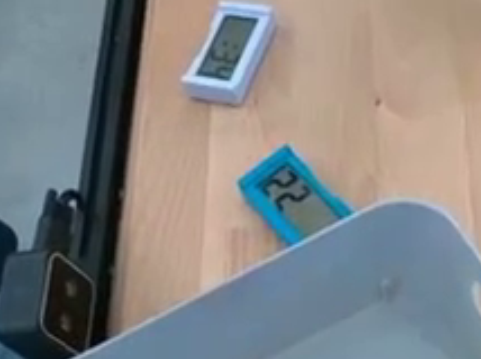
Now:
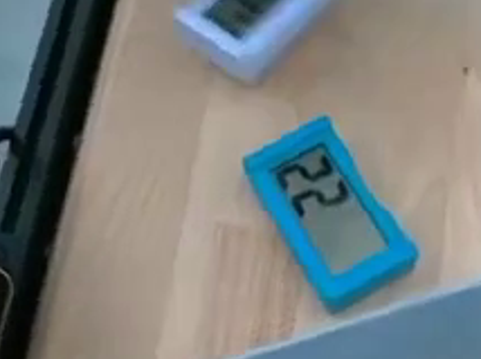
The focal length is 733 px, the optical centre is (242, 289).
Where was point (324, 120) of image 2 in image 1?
[286, 147]
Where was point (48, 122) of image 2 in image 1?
[100, 186]
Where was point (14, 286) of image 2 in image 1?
[95, 289]
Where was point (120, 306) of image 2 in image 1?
[168, 293]
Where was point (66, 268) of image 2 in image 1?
[127, 275]
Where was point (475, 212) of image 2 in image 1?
[397, 190]
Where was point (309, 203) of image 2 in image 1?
[285, 201]
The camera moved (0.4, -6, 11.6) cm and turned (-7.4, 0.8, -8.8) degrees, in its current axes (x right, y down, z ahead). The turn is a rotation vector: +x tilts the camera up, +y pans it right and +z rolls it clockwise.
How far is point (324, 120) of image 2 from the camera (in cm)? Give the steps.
Same point in image 1: (286, 147)
Lens distortion: small
With the camera's turn undone = (286, 147) rotated by (7.4, -0.8, 8.8) degrees = (306, 54)
Parallax in y = 54 - 120 = -66 px
Pixels from centre = 54 - 289 = -235 px
Depth = (focal length * move down - pixels from centre * move ahead) / parallax = (733 * (-6) - (-235) * 11.6) / (-66) = (-4398 - (-2726)) / (-66) = -1672 / (-66) = 25.3 cm
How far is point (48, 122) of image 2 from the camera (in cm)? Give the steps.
Same point in image 1: (100, 186)
Lens distortion: small
With the camera's turn undone = (100, 186) rotated by (7.4, -0.8, 8.8) degrees = (111, 65)
Parallax in x = 111 - 48 = 63 px
Pixels from centre = 111 - 242 = -131 px
Depth = (focal length * move right - pixels from centre * move ahead) / parallax = (733 * 0.4 - (-131) * 11.6) / 63 = (293.2 - (-1519.6)) / 63 = 1812.8 / 63 = 28.8 cm
